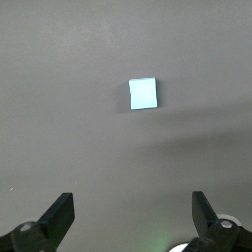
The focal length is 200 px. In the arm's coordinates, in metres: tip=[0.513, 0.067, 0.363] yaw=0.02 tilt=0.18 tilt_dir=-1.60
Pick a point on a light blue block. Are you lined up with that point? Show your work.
Light blue block: pixel (143, 93)
Going straight down, the gripper lands at: (143, 114)
Error right in the image: about 0.002 m
Error up in the image: about 0.058 m
Image right, in the arm's axes = (cos(yaw), sin(yaw)) = (cos(0.02), sin(0.02)) = (1.000, 0.020)
Image up, in the arm's axes = (-sin(yaw), cos(yaw)) = (-0.020, 1.000)
Move = error right * image right + error up * image up = 0.002 * (1.000, 0.020) + 0.058 * (-0.020, 1.000) = (0.001, 0.058) m
New position = tip + move = (0.513, 0.067) + (0.001, 0.058) = (0.514, 0.125) m
Length of the move = sqrt(0.001^2 + 0.058^2) = 0.058 m
Lined up (within 0.02 m)? 0.058 >= 0.02, so no
